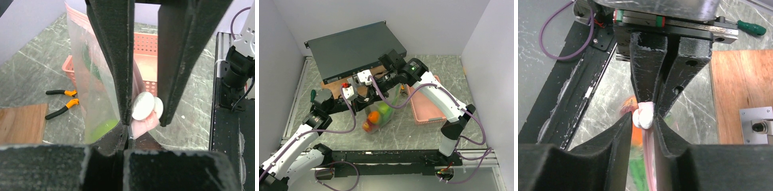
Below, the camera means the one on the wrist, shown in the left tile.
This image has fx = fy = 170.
the pliers at pixel 65,109 camera range: 48.1 centimeters
the spot at 90,168 distance from viewpoint: 3.7 centimeters
3D dist the spot at 136,13 to the pliers at pixel 65,109: 52.4 centimeters
